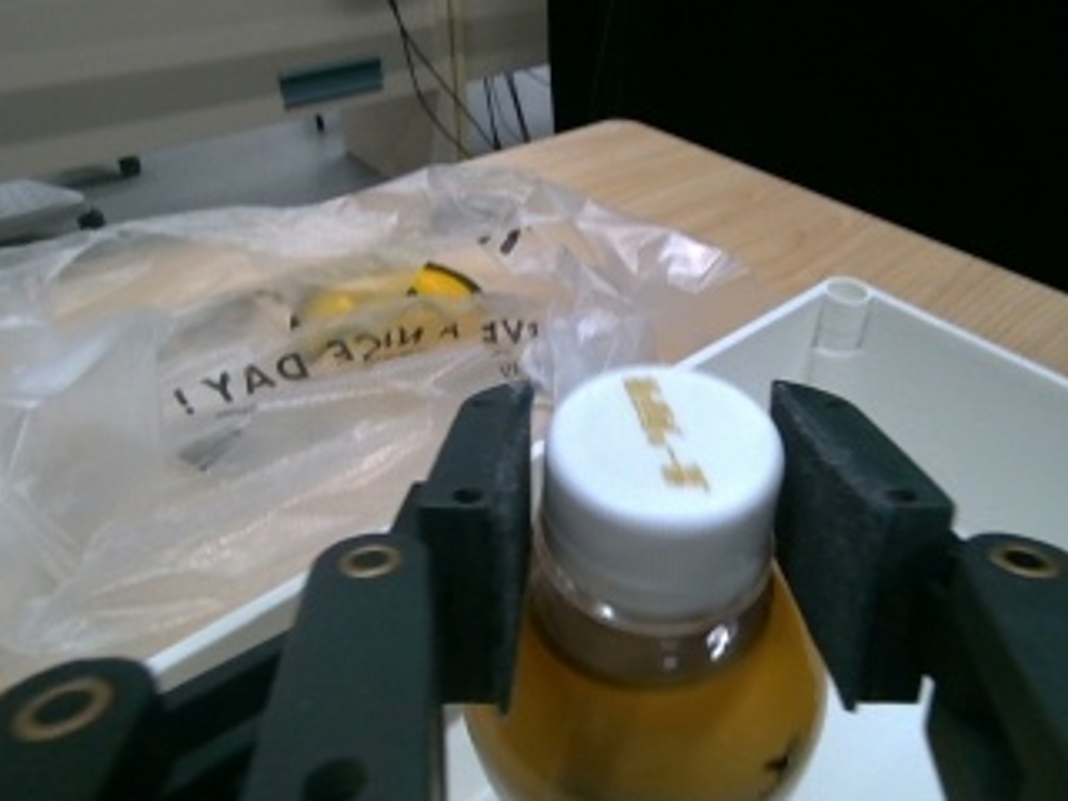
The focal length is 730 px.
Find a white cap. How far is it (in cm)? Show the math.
Pixel: (649, 535)
Edges: (546, 486), (773, 500)
Size in the image = sqrt((773 - 546)**2 + (500 - 486)**2) = 227 px
True size ~ 2.4 cm
Depth = focal length * true size / size in the image = 730 * 2.4 / 227 = 7.7 cm
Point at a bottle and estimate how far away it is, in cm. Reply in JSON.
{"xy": [669, 669], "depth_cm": 7.9}
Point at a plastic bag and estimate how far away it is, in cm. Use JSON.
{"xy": [168, 388], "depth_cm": 29.8}
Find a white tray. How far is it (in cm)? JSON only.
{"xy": [1062, 472], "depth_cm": 25.0}
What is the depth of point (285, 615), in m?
0.172
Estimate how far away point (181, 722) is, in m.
0.062
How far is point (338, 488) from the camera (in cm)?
18.4
